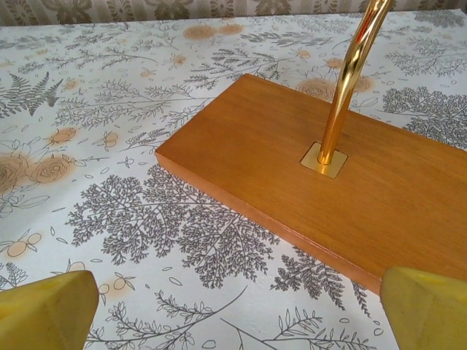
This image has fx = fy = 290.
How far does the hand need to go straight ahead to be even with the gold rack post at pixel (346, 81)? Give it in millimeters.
About 85 mm.
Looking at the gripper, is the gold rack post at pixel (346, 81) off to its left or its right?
Easy: right.
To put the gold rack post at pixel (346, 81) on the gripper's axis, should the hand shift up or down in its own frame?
It's up in the gripper's frame.
